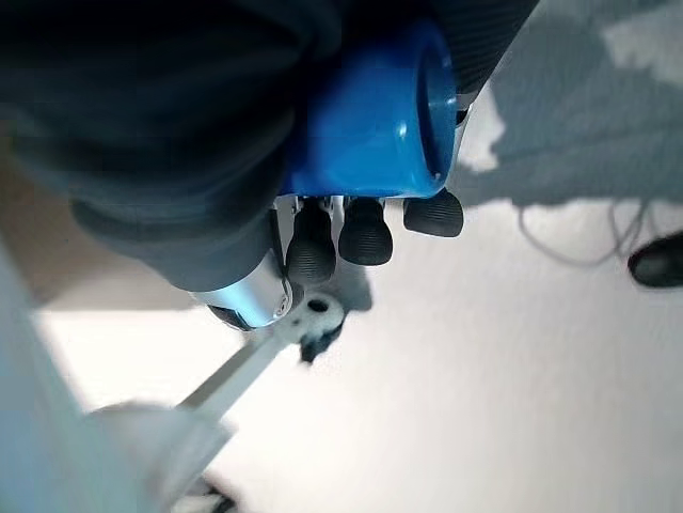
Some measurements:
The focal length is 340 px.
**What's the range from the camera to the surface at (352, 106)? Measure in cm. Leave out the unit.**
7.5

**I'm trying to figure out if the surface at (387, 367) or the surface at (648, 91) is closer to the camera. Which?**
surface at (648, 91)

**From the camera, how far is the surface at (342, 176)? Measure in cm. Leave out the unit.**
8.3

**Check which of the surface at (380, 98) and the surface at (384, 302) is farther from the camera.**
surface at (384, 302)

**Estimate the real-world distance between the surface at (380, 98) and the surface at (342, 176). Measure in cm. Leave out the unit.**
1.9

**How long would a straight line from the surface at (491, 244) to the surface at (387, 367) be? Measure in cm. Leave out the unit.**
29.5

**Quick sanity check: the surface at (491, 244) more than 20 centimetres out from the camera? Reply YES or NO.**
YES

